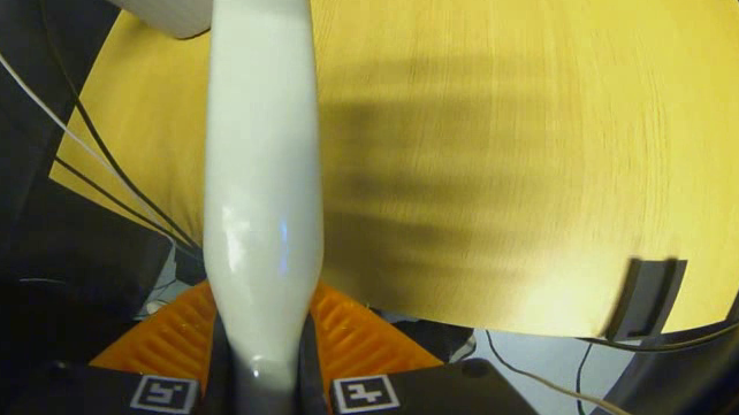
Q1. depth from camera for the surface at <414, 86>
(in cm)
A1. Somewhere near 31.8 cm.

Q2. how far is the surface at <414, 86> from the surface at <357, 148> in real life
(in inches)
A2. Approximately 3.3 in.

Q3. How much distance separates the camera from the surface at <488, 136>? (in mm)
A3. Roughly 292 mm.

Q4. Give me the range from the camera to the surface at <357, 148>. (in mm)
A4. Looks like 326 mm.

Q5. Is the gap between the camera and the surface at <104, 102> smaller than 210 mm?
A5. no

